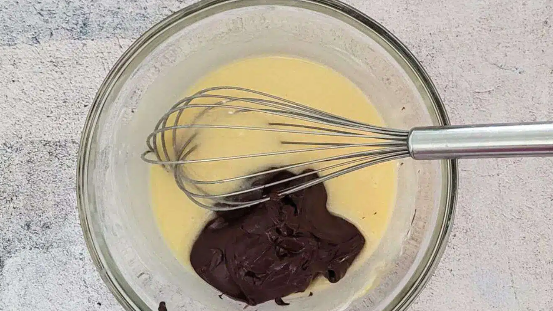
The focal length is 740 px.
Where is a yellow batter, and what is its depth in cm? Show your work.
Pixel: (307, 90)
Edges: (150, 180), (383, 123)
Size in the image = sqrt((383 - 150)^2 + (180 - 123)^2) = 240 px
Real size ≈ 15.0 cm
Distance from the camera = focal length * real size / size in the image = 740 * 15.0 / 240 = 46.2 cm
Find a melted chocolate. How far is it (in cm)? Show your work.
Pixel: (276, 245)
Edges: (192, 264), (355, 227)
Size in the image = sqrt((355 - 192)^2 + (264 - 227)^2) = 167 px
Real size ≈ 10.0 cm
Distance from the camera = focal length * real size / size in the image = 740 * 10.0 / 167 = 44.3 cm
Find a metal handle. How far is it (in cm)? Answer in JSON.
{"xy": [530, 140], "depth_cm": 33.8}
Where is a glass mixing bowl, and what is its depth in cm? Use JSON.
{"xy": [130, 194], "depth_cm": 45.6}
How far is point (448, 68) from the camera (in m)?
0.52
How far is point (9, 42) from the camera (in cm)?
52.6
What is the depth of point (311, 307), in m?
0.46
